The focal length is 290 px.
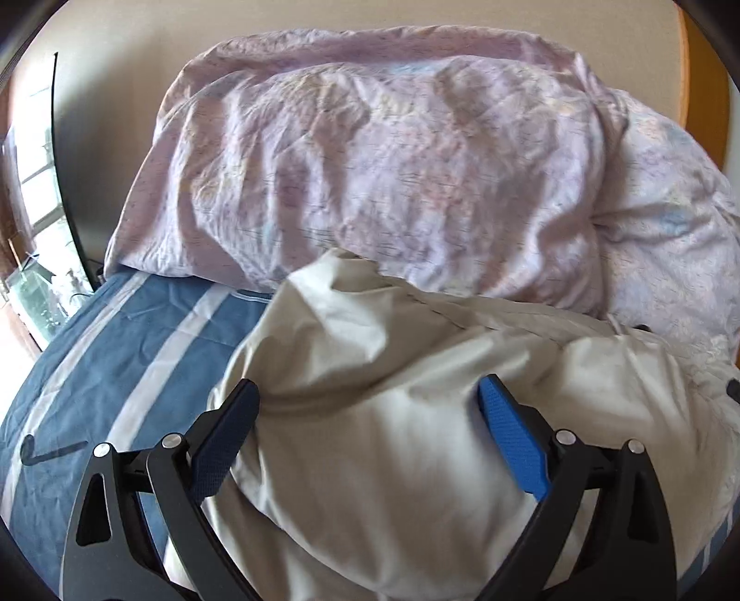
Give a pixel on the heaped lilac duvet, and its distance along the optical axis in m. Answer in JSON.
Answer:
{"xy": [370, 162], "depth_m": 0.214}

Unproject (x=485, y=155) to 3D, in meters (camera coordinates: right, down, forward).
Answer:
(0.096, -0.120, 0.200)

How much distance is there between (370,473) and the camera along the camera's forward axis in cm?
10.3

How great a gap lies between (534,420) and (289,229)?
0.221m

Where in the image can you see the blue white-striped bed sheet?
[93, 352]

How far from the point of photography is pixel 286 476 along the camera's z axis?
98mm

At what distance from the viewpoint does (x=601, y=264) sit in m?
0.236

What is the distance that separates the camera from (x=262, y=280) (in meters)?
0.263

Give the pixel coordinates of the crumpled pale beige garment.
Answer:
[393,393]

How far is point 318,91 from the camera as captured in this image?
0.708ft

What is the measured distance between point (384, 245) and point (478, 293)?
88mm

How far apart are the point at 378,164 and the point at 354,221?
5.1cm

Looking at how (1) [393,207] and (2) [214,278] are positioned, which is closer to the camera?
(1) [393,207]

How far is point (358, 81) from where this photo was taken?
213 millimetres

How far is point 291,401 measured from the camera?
11.9 centimetres

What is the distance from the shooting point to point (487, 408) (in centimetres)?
10.5

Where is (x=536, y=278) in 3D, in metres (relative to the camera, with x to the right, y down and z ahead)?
(0.142, -0.019, 0.212)

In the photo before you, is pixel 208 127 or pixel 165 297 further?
pixel 165 297
